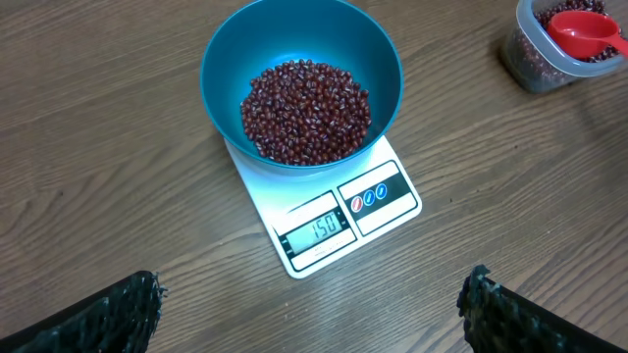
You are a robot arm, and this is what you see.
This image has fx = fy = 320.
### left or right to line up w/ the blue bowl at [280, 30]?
left

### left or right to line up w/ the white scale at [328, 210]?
right

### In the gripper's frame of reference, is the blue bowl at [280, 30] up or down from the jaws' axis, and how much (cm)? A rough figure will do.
up 6 centimetres

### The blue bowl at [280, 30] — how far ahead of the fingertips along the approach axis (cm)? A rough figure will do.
approx. 28 centimetres

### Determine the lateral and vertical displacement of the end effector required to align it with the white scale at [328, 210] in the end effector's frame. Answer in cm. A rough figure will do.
right 1 centimetre, then down 10 centimetres

